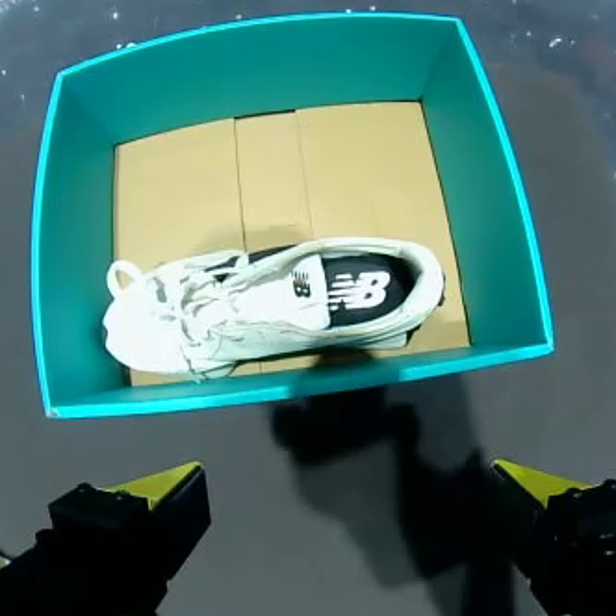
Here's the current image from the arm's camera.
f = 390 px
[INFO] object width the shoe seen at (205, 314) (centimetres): 7.2
